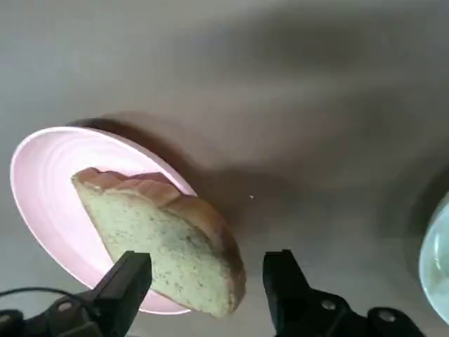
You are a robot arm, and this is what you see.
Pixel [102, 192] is 3.1 centimeters above the table.
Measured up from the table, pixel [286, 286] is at 9.2 centimeters.
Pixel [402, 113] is 0.0 centimeters above the table.
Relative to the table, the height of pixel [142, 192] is 3.5 centimeters.
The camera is 16.2 centimeters above the table.
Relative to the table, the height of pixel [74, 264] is 2.3 centimeters.
